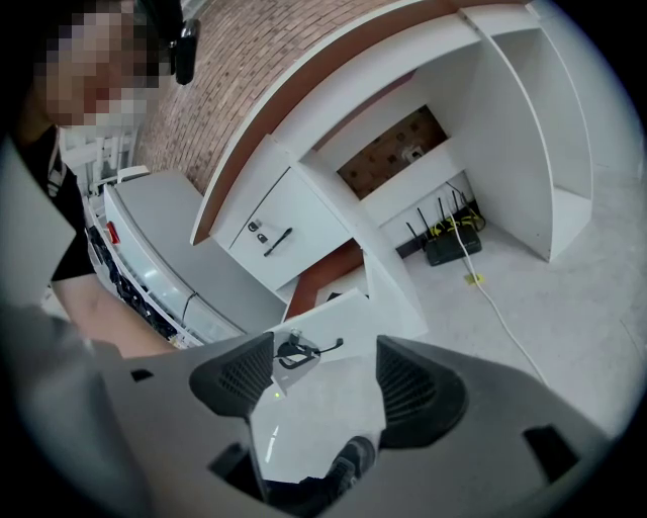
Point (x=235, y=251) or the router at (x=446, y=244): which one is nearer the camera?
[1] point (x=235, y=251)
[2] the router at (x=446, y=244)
1

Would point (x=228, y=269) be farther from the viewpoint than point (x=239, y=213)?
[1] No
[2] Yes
2

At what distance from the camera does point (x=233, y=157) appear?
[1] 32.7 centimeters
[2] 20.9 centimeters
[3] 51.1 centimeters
2

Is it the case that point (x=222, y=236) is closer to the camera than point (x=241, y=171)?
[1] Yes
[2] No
2

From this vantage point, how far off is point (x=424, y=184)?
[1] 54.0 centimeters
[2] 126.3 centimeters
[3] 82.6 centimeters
1

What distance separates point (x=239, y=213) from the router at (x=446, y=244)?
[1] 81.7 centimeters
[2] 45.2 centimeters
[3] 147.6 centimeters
1

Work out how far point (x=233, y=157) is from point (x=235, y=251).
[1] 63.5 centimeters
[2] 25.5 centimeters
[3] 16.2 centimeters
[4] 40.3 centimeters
2

